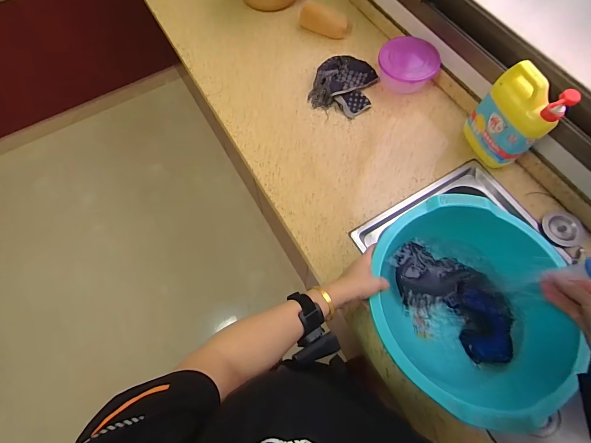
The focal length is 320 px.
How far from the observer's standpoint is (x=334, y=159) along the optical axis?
830 millimetres

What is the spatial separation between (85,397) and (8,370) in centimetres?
36.5

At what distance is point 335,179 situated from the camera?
80.9cm

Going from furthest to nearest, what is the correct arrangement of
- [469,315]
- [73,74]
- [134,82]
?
[134,82] → [73,74] → [469,315]

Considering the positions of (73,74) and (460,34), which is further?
(73,74)

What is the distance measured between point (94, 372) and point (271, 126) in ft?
4.74

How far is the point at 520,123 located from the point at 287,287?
3.511ft

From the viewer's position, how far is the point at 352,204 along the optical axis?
31.00 inches

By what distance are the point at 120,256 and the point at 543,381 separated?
5.662 feet

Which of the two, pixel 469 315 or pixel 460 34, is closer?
pixel 469 315

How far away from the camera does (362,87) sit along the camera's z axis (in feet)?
2.90

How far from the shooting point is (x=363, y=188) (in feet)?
2.63

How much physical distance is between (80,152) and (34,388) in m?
1.19

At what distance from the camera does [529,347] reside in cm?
62.7

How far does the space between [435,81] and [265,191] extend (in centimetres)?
58.7

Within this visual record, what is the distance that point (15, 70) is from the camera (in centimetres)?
151.2

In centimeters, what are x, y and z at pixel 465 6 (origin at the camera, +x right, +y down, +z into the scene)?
(43.4, -55.1, 80.9)

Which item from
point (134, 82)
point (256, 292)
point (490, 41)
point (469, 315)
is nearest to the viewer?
point (469, 315)

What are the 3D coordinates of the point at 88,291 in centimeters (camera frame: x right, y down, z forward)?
(-104.0, 34.8, 160.1)

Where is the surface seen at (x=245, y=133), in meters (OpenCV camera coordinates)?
(-0.137, -0.239, 0.853)

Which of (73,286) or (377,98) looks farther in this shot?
(73,286)

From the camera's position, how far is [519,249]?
621mm

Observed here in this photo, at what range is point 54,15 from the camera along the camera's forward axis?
1.43 metres
